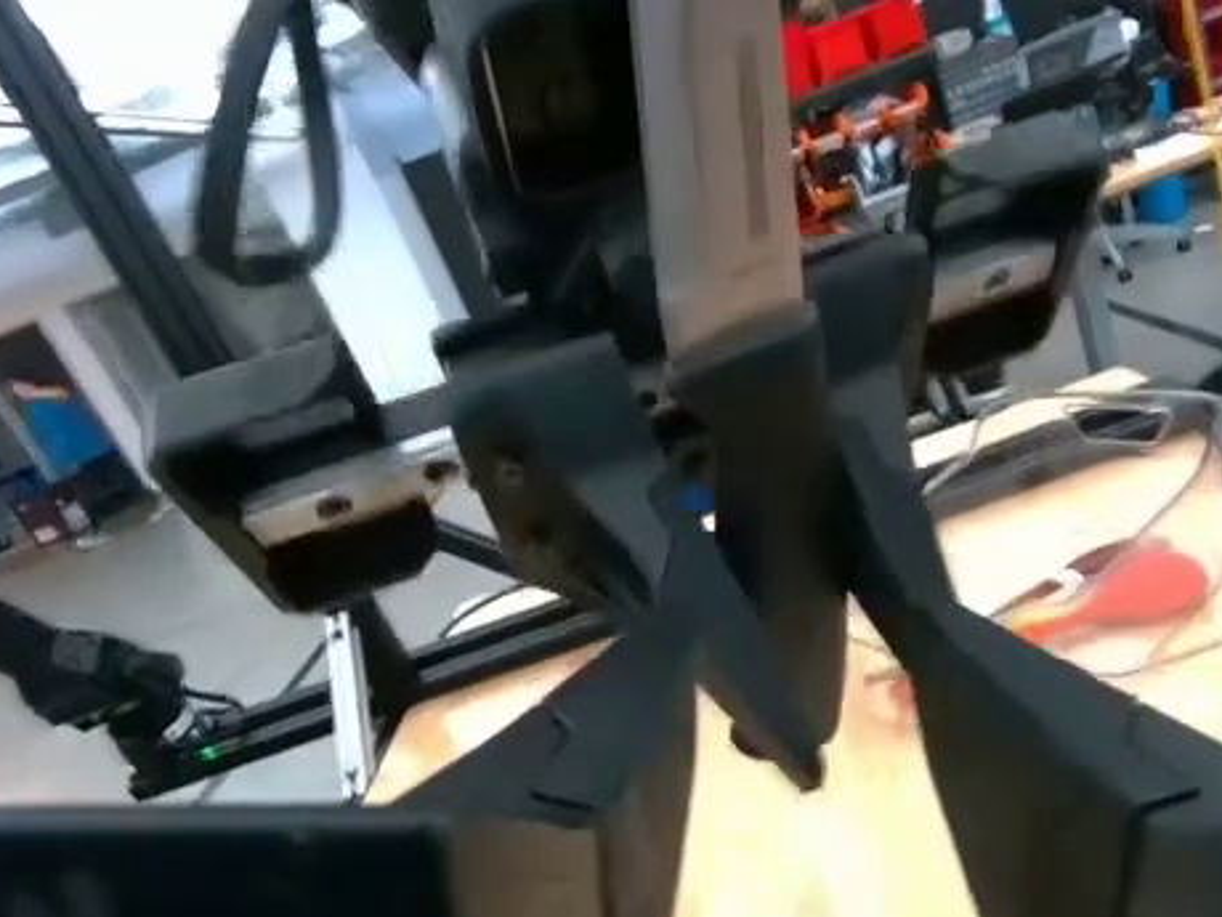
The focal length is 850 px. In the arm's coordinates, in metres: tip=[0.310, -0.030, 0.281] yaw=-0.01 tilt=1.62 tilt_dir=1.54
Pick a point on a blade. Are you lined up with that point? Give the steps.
Blade: at (705, 41)
Going straight down, the gripper lands: below the picture
Gap right in the picture ≈ 0.014 m
Gap up in the picture ≈ 0.005 m
Picture right, in the arm's axes = (cos(yaw), sin(yaw)) = (cos(-0.01), sin(-0.01)) = (1.000, -0.010)
Picture up, in the arm's axes = (-sin(yaw), cos(yaw)) = (0.010, 1.000)
Move = gap right × picture right + gap up × picture up = 0.014 × (1.000, -0.010) + 0.005 × (0.010, 1.000) = (0.014, 0.005) m
New position = tip + move = (0.310, -0.030) + (0.014, 0.005) = (0.324, -0.025) m
Length of the move = √(0.014² + 0.005²) = 0.015 m
Lined up (within 0.02 m)? 0.015 < 0.02, so yes
